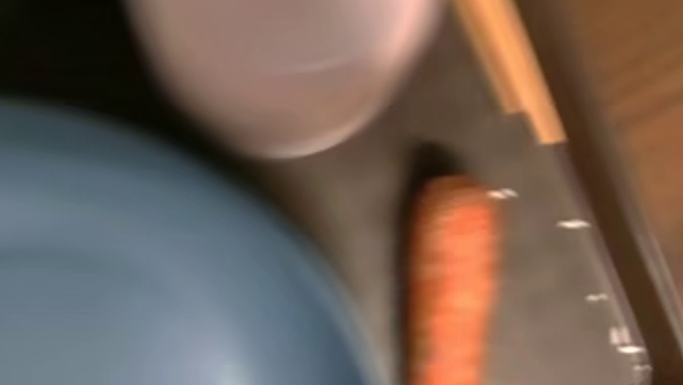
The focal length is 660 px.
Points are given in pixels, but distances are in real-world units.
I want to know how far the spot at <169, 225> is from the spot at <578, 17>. 15.1cm
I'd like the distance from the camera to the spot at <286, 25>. 12.8cm, roughly.
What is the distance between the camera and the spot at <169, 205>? 20.6cm.
